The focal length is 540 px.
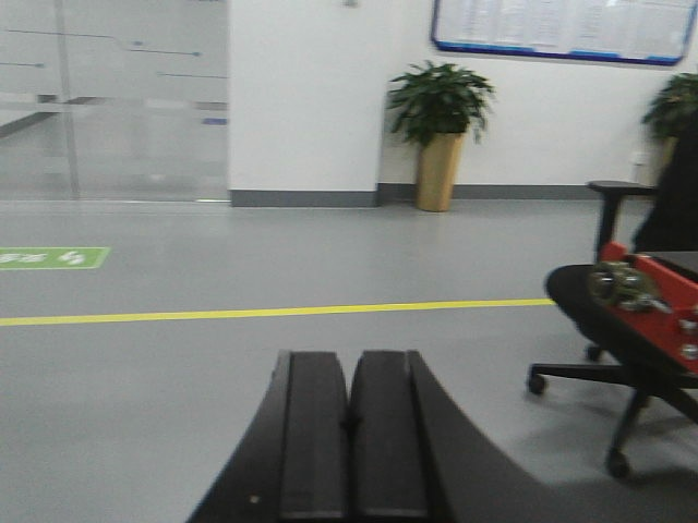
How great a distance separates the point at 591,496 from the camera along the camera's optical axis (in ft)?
4.448

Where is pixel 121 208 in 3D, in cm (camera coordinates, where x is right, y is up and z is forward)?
(-135.3, 21.5, 321.5)

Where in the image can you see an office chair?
(594, 316)

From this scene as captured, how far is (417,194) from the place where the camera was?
3701 millimetres

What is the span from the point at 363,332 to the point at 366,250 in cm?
87.1

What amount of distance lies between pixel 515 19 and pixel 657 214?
7.701 feet

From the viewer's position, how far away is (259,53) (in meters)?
3.153

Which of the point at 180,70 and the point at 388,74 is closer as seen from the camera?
the point at 180,70

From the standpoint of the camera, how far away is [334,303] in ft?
7.356

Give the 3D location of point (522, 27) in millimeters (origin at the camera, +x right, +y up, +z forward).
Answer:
(1159, 1460, 3649)

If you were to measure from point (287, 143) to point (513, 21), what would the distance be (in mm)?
1726

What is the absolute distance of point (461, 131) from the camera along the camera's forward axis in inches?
136.31

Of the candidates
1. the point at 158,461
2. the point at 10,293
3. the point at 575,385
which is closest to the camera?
the point at 158,461

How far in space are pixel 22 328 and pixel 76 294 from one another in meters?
0.282

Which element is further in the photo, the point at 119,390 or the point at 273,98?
the point at 273,98

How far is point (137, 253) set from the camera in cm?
260.7

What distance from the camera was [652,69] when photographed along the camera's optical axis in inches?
155.21

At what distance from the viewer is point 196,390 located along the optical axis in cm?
164.0
